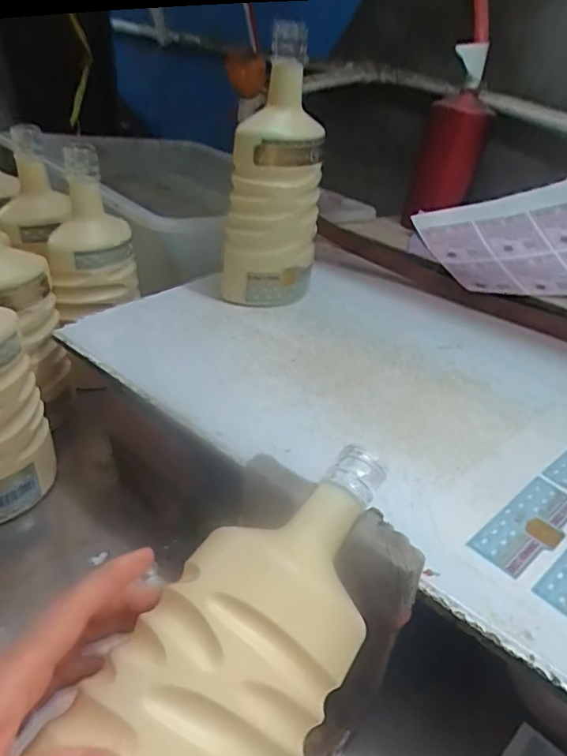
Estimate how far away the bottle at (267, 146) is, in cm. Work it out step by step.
Endpoints: (291, 21), (263, 307)
Actual span ~ 28.5 cm
Apparent span = sqrt((291 - 263)**2 + (307 - 21)**2) = 287 px
Focal length ~ 560 px
Depth = focal length * actual span / apparent span = 560 * 28.5 / 287 = 55.6 cm
